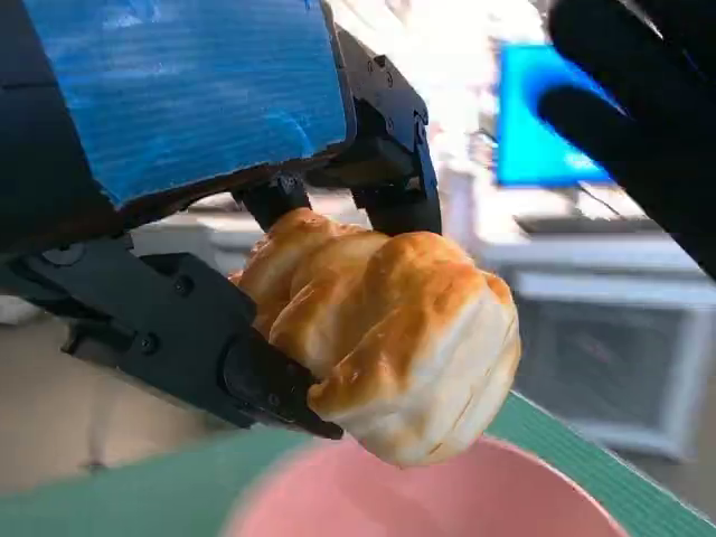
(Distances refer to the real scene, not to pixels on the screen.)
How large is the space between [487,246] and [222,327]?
989 mm

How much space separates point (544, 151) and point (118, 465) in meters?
1.01

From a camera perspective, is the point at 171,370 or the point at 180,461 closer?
the point at 171,370

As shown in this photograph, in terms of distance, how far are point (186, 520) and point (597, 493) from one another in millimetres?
338

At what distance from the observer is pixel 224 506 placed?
13.92 inches

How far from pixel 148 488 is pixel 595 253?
0.93 metres

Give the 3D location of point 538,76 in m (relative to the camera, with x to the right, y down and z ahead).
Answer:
(0.403, -0.431, 0.962)

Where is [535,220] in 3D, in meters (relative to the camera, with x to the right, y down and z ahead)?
(0.443, -0.125, 1.084)

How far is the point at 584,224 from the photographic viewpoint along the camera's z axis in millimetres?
1025

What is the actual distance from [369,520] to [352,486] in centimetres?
2.7

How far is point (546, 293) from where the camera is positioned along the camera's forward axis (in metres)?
1.02

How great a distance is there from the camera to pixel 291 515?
0.24m

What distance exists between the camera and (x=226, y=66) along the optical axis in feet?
0.20

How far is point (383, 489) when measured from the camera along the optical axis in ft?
0.91

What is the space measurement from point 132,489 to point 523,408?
0.40m

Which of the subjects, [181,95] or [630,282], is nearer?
[181,95]

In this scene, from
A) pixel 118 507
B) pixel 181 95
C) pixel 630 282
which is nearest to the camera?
pixel 181 95

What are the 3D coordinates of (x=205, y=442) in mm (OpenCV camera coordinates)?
(-151, 170, 434)

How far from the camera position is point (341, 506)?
0.26 meters

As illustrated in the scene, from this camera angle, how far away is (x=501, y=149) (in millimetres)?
1040

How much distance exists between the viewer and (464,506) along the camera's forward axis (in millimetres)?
277

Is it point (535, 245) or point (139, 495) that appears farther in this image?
point (535, 245)

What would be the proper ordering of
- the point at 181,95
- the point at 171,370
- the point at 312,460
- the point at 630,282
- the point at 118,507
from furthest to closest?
the point at 630,282 → the point at 118,507 → the point at 312,460 → the point at 171,370 → the point at 181,95
